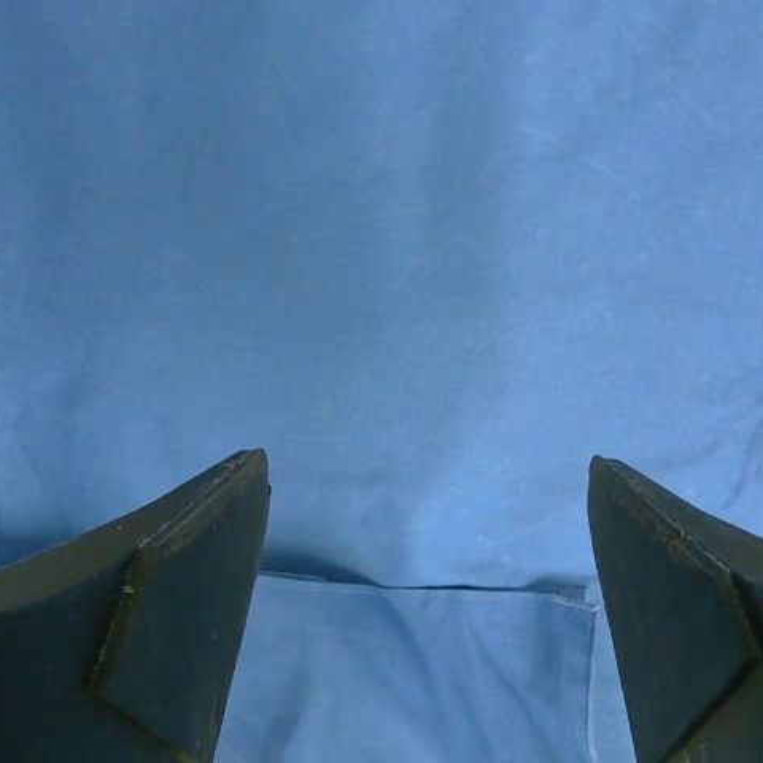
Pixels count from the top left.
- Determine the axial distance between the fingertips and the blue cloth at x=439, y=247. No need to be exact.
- Around 0.10 m
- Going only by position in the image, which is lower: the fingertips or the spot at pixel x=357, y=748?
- The spot at pixel x=357, y=748
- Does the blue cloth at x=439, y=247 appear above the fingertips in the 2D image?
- Yes
